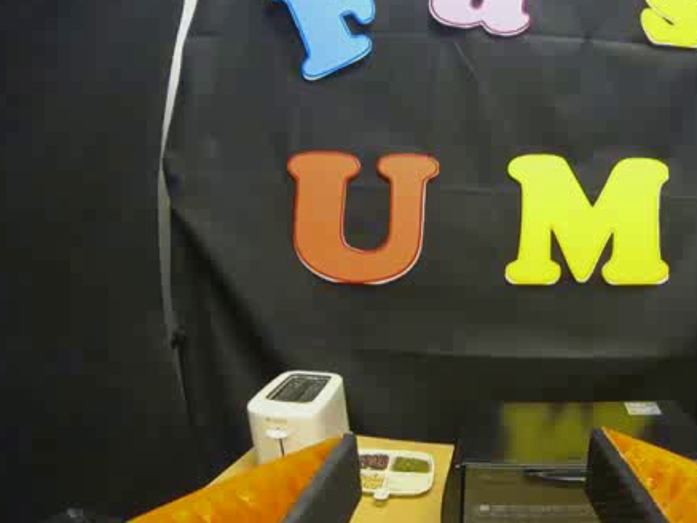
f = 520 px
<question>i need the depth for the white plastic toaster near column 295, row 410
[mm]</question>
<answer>706 mm.</answer>
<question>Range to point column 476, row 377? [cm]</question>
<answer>91.2 cm.</answer>
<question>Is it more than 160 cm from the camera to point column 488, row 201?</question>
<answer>No.</answer>
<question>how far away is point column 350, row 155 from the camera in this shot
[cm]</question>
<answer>97.0 cm.</answer>
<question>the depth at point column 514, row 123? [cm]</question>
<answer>88.8 cm.</answer>
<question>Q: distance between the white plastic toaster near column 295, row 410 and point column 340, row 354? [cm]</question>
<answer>28.2 cm.</answer>
